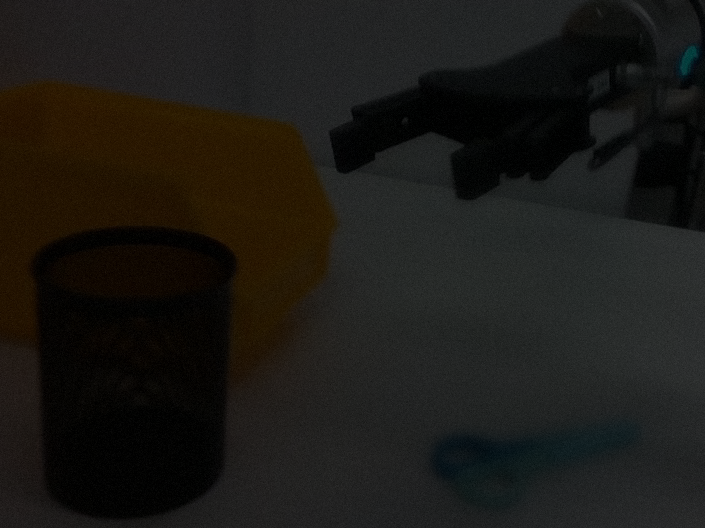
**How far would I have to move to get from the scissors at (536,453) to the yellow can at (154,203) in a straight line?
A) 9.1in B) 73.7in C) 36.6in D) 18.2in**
A) 9.1in

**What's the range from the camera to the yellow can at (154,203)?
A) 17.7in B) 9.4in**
A) 17.7in

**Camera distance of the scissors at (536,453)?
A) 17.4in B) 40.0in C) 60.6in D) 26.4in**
A) 17.4in

